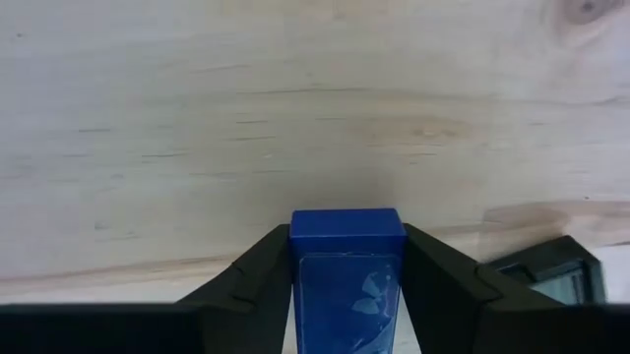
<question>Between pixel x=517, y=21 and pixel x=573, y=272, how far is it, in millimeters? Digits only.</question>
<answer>84</answer>
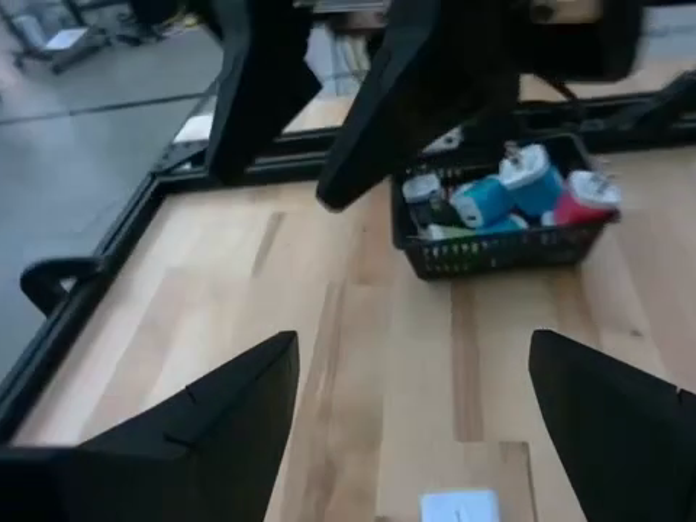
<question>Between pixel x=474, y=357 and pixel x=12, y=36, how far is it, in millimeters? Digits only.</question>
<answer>5288</answer>
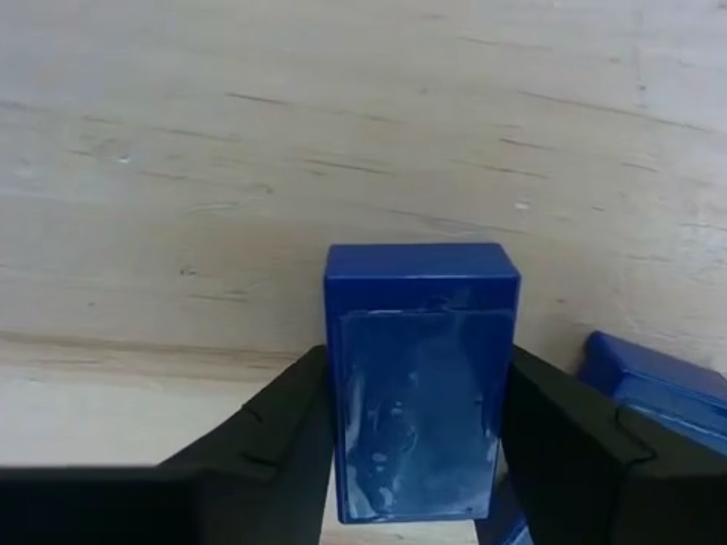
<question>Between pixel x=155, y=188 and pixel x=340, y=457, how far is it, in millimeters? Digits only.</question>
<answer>59</answer>
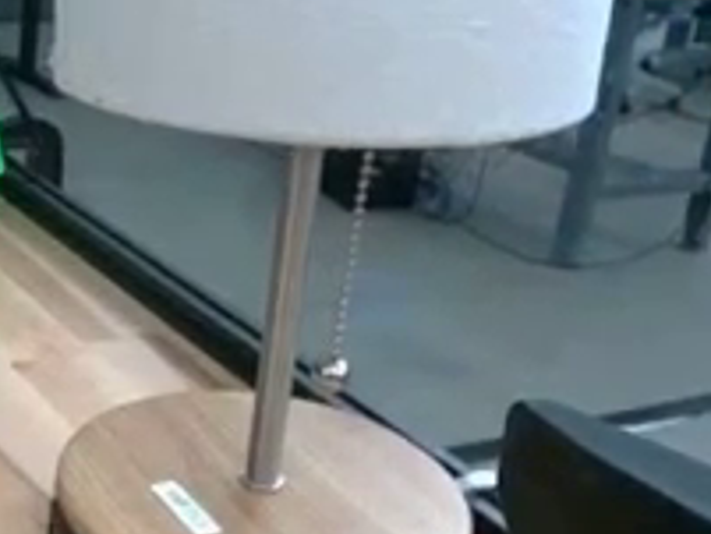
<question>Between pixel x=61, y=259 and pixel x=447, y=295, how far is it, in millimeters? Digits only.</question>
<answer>2559</answer>
